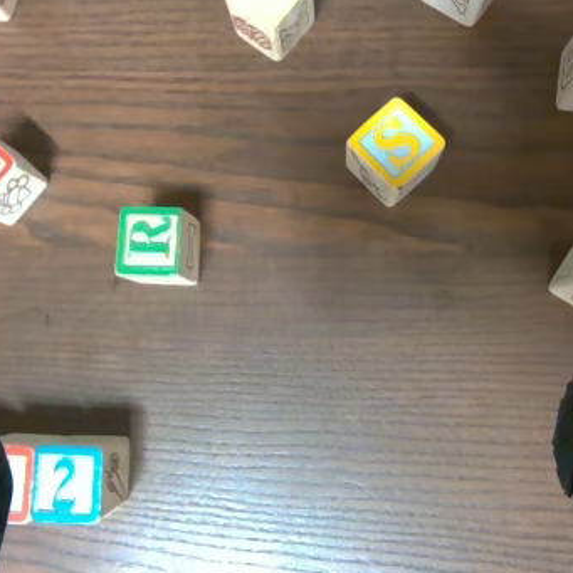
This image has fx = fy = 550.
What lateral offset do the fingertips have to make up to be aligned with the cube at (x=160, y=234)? left: 1.9 inches
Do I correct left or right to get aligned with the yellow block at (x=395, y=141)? right
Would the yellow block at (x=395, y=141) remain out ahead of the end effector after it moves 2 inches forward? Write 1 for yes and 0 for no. 1
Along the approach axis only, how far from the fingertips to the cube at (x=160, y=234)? 5.7 inches
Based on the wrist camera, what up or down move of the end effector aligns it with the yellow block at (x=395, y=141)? up: 1.0 inches
